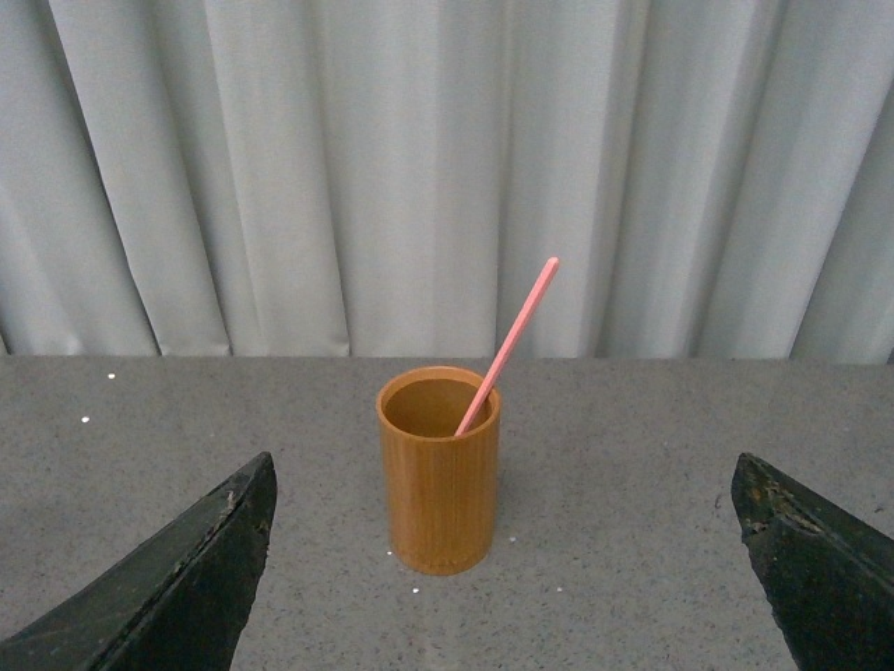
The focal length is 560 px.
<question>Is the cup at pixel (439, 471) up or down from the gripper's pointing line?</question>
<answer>Down</answer>
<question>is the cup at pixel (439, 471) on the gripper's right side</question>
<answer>No</answer>
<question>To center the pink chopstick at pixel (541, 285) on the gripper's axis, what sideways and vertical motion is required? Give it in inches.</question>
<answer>Right 2.0 inches and down 3.1 inches</answer>
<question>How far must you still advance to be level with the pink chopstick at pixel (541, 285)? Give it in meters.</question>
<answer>About 0.254 meters</answer>
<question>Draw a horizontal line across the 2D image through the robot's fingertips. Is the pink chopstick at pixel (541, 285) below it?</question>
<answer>No</answer>
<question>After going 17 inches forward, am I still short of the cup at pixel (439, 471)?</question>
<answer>No</answer>
